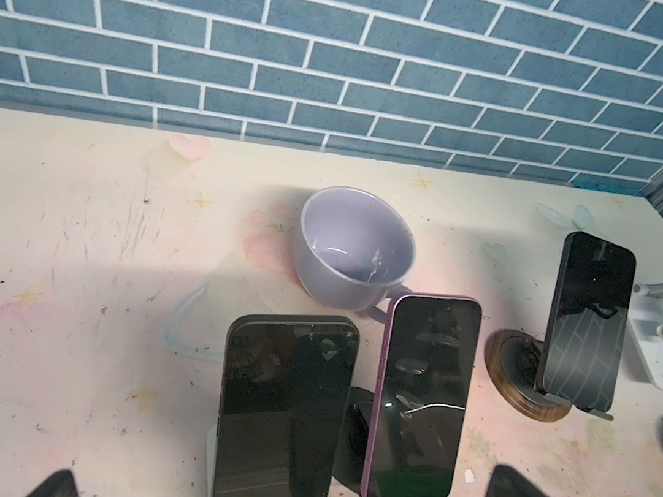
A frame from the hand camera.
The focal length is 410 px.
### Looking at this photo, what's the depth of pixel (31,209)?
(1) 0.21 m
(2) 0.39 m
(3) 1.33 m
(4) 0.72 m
2

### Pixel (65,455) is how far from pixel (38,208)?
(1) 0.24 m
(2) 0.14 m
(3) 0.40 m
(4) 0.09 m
1

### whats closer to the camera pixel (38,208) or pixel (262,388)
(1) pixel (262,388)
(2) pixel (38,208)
1

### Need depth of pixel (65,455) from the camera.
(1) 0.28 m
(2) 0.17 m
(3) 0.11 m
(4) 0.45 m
1

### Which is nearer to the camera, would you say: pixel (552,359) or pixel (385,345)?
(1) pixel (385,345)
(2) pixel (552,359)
1

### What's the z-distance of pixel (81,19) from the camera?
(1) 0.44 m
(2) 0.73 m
1

